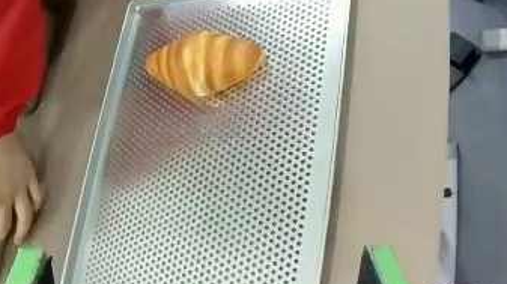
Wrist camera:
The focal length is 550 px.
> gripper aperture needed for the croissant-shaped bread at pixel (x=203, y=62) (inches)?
2.6in
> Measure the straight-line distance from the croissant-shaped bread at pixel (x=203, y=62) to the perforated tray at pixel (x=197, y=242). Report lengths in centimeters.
18.5cm
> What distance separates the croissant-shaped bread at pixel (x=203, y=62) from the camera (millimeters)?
563mm
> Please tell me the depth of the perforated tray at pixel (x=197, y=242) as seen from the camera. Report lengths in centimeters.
53.6cm
